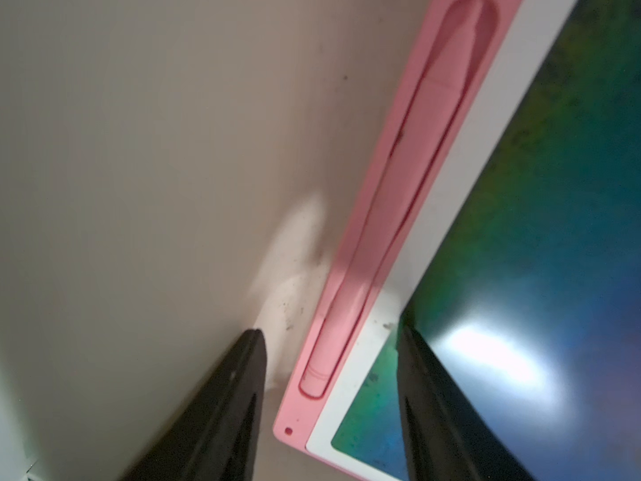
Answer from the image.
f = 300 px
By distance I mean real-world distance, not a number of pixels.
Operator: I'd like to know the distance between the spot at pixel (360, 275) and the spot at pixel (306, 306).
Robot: 2.5 cm
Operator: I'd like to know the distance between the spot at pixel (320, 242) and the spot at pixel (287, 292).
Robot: 2.3 cm
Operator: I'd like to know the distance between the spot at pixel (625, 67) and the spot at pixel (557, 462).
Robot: 11.4 cm
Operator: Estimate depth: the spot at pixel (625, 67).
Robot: 5.9 cm
